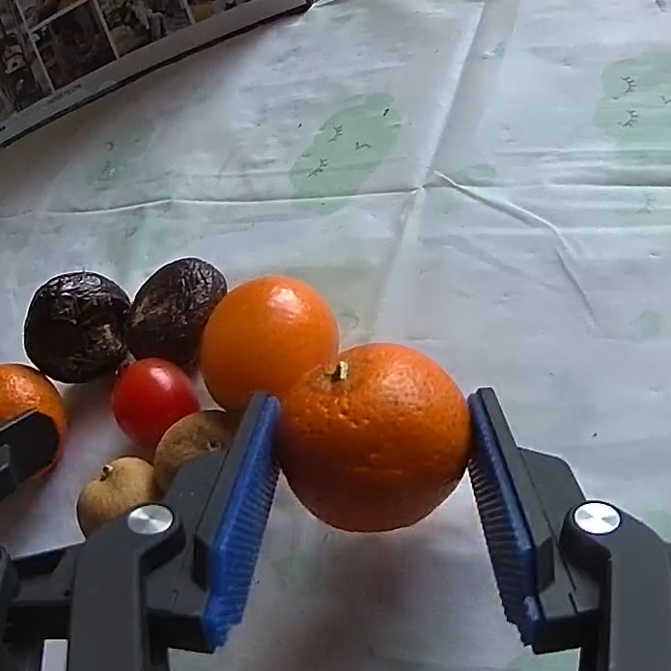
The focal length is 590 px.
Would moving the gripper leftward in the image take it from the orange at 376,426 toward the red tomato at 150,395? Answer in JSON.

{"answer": "yes"}

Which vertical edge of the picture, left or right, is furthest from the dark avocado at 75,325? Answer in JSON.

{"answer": "right"}

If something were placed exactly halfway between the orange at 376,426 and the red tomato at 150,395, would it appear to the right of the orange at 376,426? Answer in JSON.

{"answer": "no"}

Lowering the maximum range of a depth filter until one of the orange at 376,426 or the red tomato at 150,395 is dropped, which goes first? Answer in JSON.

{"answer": "the red tomato"}

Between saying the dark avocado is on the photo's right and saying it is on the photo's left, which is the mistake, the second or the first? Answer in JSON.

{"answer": "the first"}

